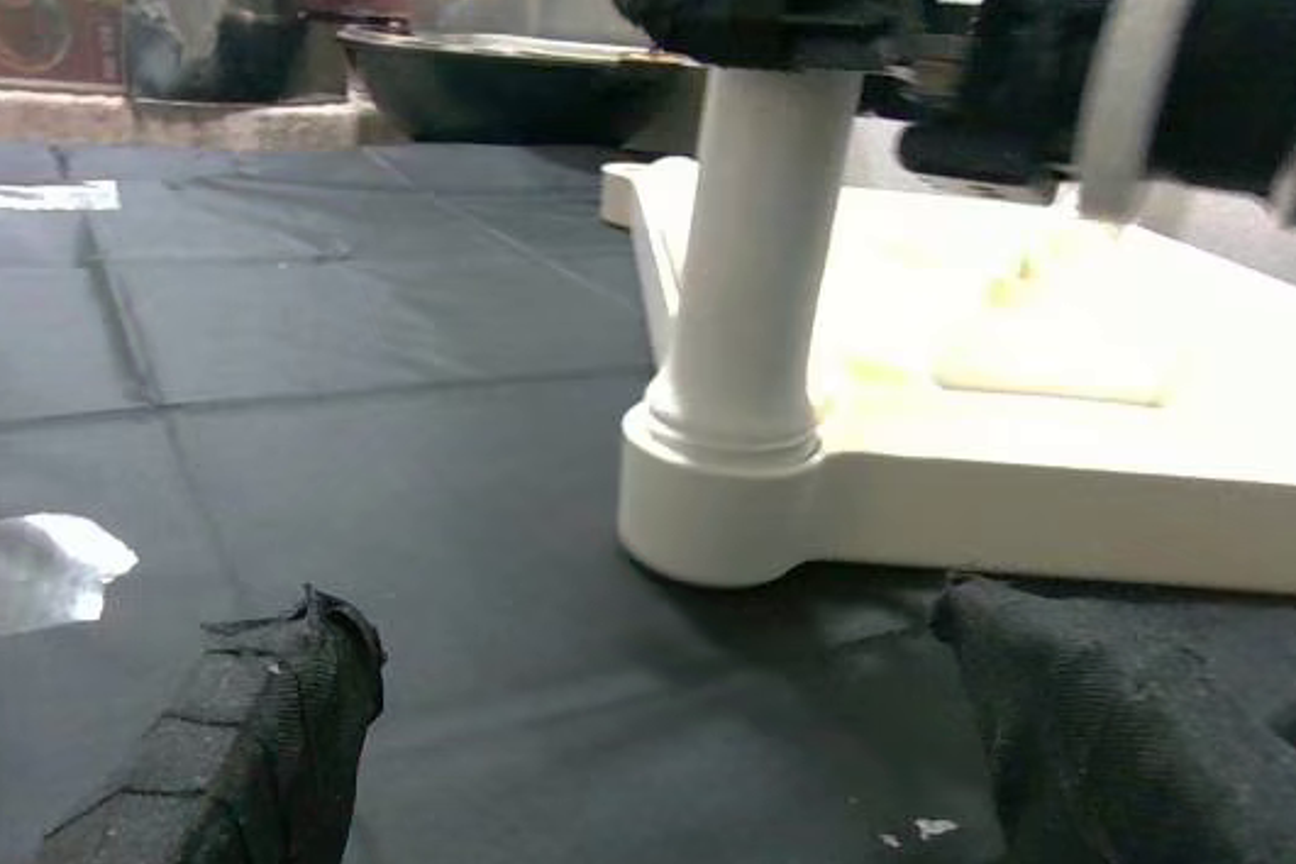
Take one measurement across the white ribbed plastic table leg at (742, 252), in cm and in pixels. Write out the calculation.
Actual span ≈ 12.7 cm
Endpoints: (706, 581), (763, 71)
Span in pixels = √((763 - 706)² + (581 - 71)²) = 513 px
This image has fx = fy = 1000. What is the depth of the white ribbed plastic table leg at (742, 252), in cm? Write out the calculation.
Distance = focal length × actual span / span in pixels = 1000 × 12.7 / 513 = 24.8 cm
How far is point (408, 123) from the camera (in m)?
1.013
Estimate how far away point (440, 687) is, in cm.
22.5
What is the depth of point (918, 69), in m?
0.192
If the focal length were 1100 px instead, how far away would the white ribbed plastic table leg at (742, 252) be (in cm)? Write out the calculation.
Distance = focal length × actual span / span in pixels = 1100 × 12.7 / 513 = 27.2 cm
